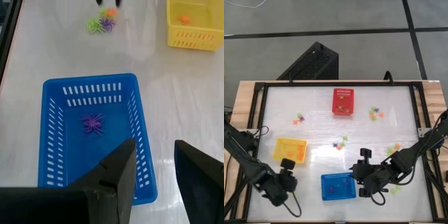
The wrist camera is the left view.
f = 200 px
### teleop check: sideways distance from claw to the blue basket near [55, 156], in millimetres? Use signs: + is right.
-107

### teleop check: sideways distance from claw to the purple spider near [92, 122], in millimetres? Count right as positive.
-75

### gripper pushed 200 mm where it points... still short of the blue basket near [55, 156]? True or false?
False.

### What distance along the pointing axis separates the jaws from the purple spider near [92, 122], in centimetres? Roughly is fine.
16

